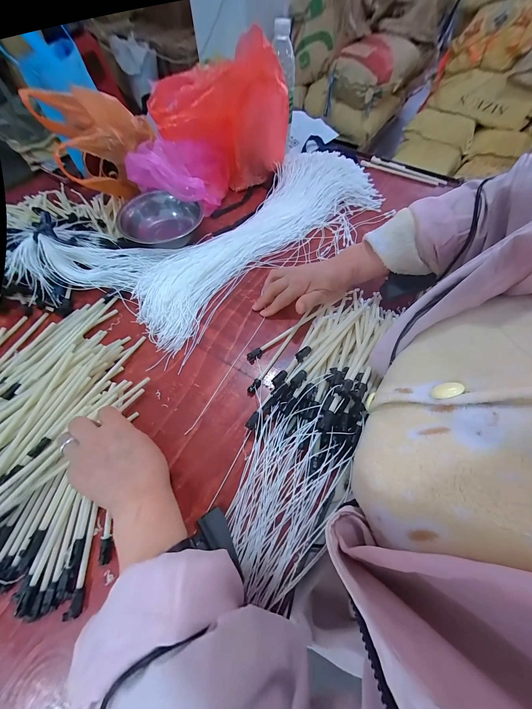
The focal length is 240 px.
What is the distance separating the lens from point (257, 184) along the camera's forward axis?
571 mm

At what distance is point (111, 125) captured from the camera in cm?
46.1

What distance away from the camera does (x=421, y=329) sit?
23.7 centimetres

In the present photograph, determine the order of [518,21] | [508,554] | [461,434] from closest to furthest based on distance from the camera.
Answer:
[508,554], [461,434], [518,21]

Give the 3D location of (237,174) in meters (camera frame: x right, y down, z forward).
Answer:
(-0.068, -0.421, 0.558)

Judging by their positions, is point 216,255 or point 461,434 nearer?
point 461,434

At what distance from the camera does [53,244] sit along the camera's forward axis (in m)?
0.384

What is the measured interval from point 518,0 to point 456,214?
244.0 centimetres

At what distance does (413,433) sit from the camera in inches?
7.09

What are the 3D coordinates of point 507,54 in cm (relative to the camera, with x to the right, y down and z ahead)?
(144.8, -180.0, 143.1)

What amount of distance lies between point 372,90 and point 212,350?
230.1 centimetres

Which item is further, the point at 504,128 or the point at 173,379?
the point at 504,128

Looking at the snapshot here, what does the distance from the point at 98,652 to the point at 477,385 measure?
0.989ft

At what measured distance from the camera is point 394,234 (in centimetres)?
32.3

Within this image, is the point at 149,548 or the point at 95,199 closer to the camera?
the point at 149,548

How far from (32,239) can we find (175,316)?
0.256 meters

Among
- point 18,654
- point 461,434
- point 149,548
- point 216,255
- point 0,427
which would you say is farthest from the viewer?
point 216,255

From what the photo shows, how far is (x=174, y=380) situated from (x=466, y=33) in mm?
2806

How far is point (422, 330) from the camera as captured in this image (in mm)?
236

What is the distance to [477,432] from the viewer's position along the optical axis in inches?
5.95

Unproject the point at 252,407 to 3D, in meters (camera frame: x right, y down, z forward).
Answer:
(-0.020, 0.077, 0.344)

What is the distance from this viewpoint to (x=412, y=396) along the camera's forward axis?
20.5cm

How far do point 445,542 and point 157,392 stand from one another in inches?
13.44
